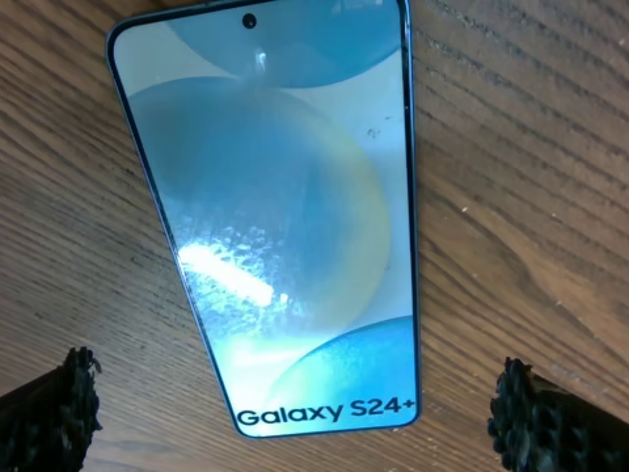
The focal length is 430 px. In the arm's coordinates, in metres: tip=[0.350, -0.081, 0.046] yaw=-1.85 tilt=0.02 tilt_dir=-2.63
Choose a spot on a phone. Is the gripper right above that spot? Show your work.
Phone: pixel (264, 83)
Where the gripper would land: (296, 276)
Gap right in the picture ≈ -0.009 m
Gap up in the picture ≈ 0.059 m
Picture right, in the arm's axes = (cos(yaw), sin(yaw)) = (cos(-1.85), sin(-1.85)) = (-0.276, -0.961)
Picture up, in the arm's axes = (-sin(yaw), cos(yaw)) = (0.961, -0.276)
Move = gap right * picture right + gap up * picture up = -0.009 * (-0.276, -0.961) + 0.059 * (0.961, -0.276) = (0.059, -0.008) m
Goal = tip + move = (0.350, -0.081) + (0.059, -0.008) = (0.409, -0.089) m
Distance to move = sqrt(0.059^2 + (-0.008)^2) = 0.060 m
Lined up (within 0.02 m)? 0.060 >= 0.02, so no
